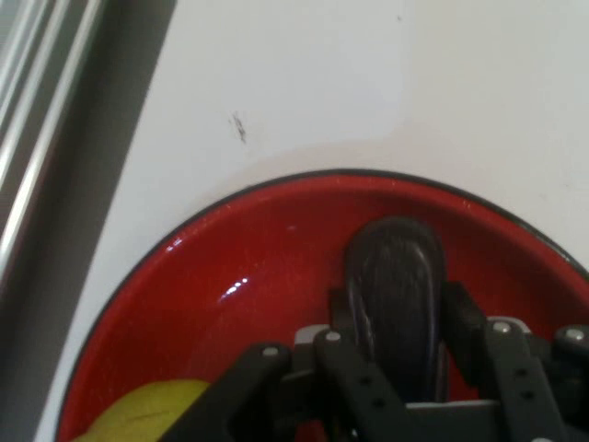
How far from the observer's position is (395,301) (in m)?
0.18

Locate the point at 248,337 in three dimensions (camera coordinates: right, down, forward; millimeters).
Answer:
(-21, 54, 257)

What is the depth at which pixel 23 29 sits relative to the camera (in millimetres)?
368

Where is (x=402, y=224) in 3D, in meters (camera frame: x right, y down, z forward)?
(0.038, 0.001, 0.195)

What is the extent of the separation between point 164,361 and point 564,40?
23.3 cm

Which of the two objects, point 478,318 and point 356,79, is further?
point 356,79

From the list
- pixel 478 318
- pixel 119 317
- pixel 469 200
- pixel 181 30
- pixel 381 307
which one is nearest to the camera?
pixel 478 318

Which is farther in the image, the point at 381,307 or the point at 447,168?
the point at 447,168

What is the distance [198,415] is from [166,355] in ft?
0.52

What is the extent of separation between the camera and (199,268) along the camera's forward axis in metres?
0.26

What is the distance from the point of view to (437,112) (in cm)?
25.9

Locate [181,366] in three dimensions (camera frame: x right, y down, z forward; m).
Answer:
(-0.053, 0.069, 0.262)

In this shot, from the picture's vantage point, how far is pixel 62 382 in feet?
0.91

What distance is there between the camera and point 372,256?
188 mm

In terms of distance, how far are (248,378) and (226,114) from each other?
19.1 centimetres

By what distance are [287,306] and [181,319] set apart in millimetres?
50

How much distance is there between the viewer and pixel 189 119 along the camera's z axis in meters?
0.30

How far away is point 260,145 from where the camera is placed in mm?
281

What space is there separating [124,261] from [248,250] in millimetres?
73

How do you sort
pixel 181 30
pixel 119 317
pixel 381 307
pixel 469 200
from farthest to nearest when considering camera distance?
pixel 181 30 > pixel 119 317 > pixel 469 200 > pixel 381 307

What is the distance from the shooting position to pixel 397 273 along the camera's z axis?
184 mm

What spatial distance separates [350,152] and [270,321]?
0.292 feet

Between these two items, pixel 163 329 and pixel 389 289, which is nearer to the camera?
pixel 389 289
